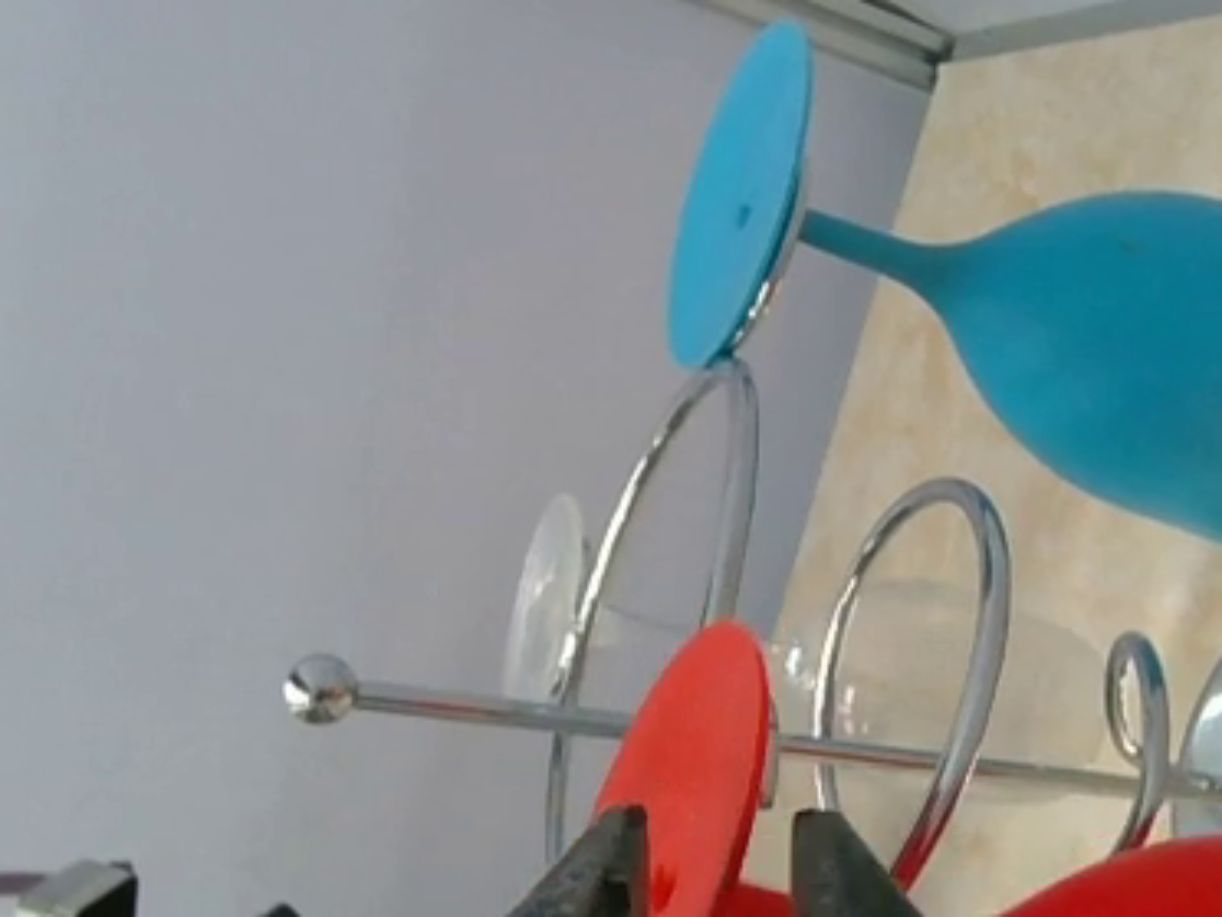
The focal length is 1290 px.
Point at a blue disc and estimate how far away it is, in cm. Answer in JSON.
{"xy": [744, 185], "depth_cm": 26.3}
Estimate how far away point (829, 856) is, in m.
0.120
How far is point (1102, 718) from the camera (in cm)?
50.1
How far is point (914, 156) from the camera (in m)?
0.741
